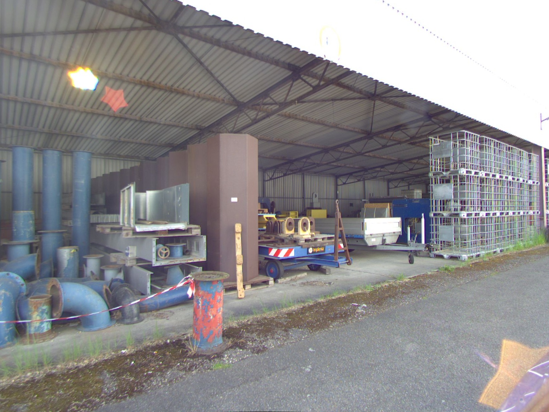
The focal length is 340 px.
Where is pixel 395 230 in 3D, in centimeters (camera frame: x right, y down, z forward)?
(349, 69, 998)

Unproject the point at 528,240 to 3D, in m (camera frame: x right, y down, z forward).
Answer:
(9.03, 1.18, 12.42)

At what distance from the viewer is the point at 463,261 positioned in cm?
877

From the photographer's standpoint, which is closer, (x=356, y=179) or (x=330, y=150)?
(x=330, y=150)

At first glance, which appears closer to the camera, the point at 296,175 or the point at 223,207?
the point at 223,207

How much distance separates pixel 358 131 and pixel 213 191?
1224 cm

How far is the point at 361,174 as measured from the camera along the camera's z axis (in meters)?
29.1

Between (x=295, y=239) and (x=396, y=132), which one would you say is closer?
(x=295, y=239)

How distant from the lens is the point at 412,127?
55.1ft

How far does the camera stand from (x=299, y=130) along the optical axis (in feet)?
51.6

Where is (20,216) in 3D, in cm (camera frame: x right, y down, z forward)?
(-424, 17, 557)

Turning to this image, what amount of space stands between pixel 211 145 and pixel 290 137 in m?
10.9

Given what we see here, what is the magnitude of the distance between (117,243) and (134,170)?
3.81m

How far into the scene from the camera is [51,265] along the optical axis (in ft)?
18.2

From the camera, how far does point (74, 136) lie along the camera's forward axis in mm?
13948

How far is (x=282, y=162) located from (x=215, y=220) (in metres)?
15.8

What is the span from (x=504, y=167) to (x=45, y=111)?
646 inches

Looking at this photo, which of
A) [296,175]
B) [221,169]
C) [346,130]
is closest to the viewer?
[221,169]

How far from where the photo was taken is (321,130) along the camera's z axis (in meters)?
16.1

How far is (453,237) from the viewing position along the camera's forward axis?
957cm

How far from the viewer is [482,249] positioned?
34.5 feet

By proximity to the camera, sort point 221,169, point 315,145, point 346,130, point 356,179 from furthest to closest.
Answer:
point 356,179 → point 315,145 → point 346,130 → point 221,169

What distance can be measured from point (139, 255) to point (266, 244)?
2363 millimetres
